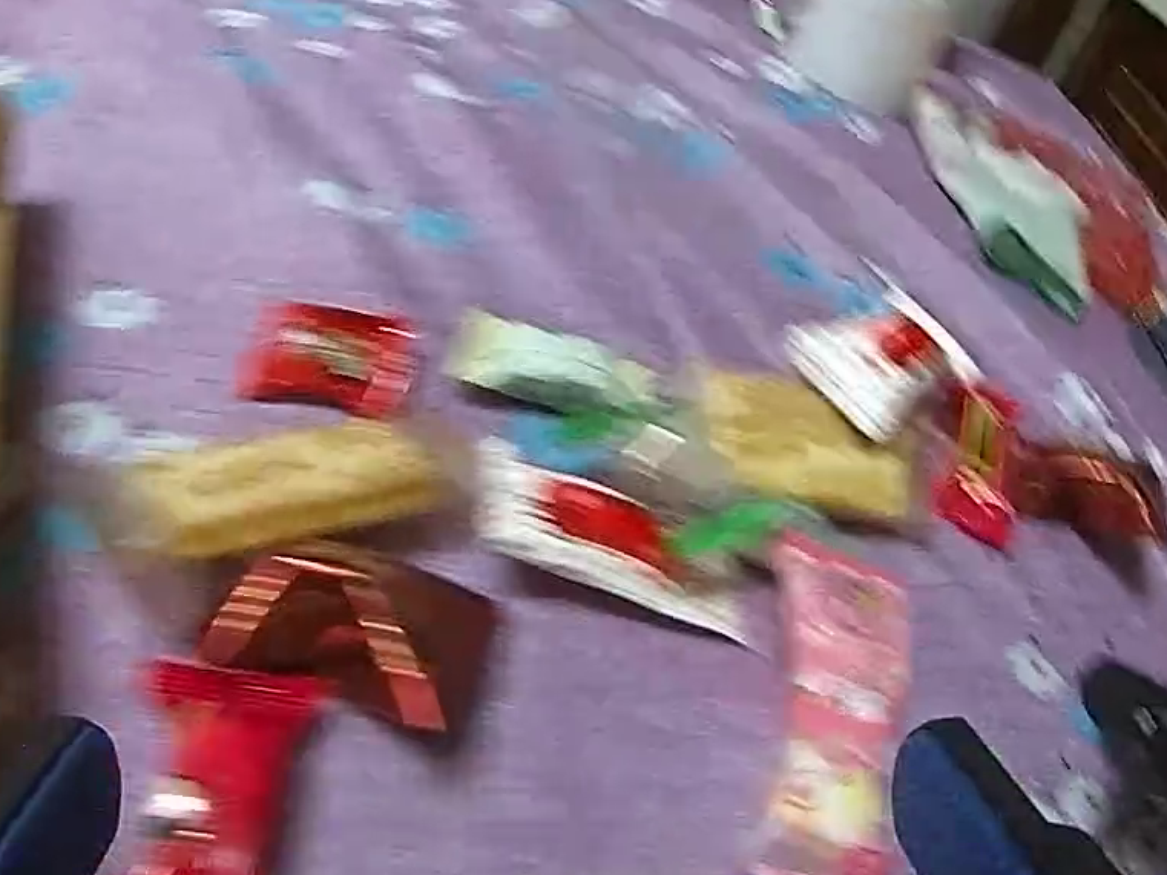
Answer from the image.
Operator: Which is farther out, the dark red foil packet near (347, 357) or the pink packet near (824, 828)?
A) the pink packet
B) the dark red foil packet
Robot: B) the dark red foil packet
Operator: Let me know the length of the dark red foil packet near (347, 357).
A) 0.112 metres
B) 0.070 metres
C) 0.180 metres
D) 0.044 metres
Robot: D) 0.044 metres
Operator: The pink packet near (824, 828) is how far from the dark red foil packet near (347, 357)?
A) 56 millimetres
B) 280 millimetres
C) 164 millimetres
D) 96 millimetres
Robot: C) 164 millimetres
